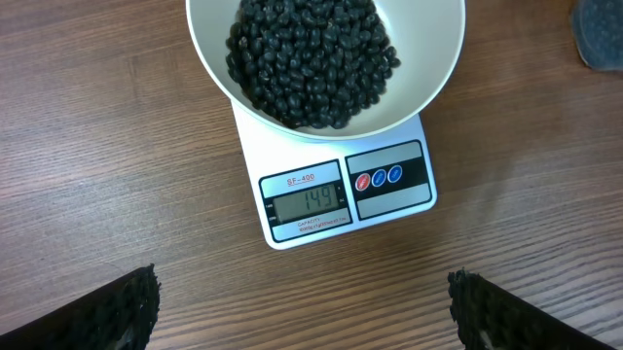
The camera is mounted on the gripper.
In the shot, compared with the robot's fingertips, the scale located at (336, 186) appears higher.
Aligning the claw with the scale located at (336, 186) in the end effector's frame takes 0.02 metres right and 0.05 metres down.
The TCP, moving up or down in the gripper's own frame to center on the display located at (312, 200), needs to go 0.06 metres down.
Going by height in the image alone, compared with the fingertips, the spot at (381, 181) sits higher.
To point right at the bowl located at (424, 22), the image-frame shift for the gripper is up.
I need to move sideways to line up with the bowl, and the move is 0.08 metres right.
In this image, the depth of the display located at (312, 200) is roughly 0.26 metres.
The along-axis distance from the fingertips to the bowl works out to 0.18 metres.
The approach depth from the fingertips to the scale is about 0.16 metres.
